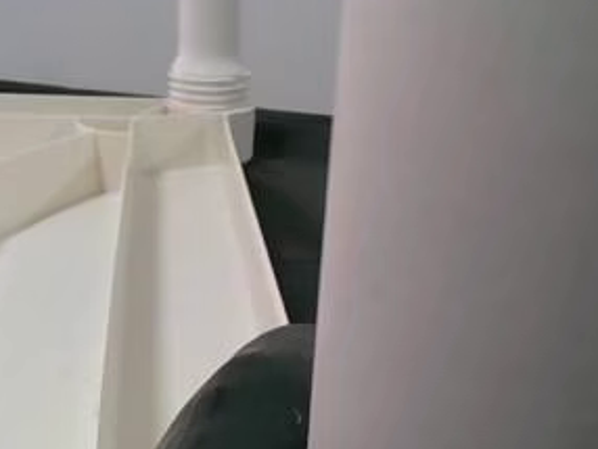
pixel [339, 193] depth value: 0.06 metres
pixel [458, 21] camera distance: 0.05 metres
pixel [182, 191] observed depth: 0.49 metres
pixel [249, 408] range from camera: 0.07 metres
